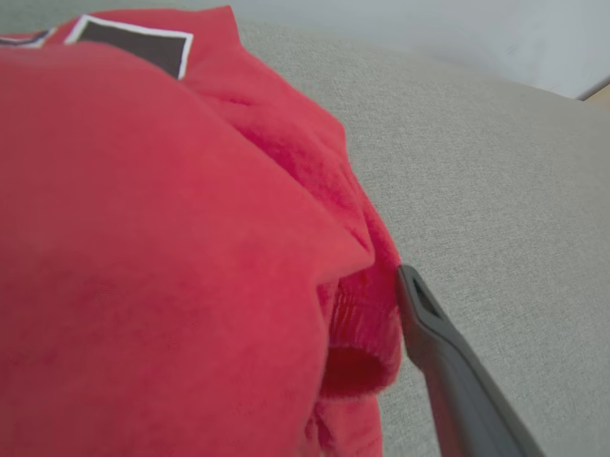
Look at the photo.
How far does the spot at (498, 246) lie from the point of view of this shot, in mm? A rough figure will do.
Answer:
190 mm.
Which is at less depth: the spot at (434, 39) or the spot at (489, 285)?
Answer:
Should be the spot at (489, 285).
How much distance separates the camera from the spot at (505, 299), in mm? A rough figure will do.
Answer:
173 mm from the camera.
